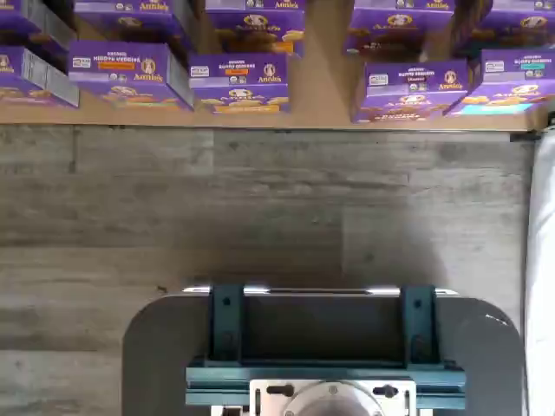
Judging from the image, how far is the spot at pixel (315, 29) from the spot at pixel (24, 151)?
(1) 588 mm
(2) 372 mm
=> 1
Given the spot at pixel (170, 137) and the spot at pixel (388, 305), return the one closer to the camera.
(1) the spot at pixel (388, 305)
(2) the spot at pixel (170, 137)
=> 1
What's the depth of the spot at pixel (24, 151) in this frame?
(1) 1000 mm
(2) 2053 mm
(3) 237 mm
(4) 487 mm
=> 1
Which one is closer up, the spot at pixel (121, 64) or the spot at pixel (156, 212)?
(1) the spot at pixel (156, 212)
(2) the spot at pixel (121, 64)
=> 2
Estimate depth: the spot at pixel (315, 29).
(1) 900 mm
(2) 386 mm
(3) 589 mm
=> 1
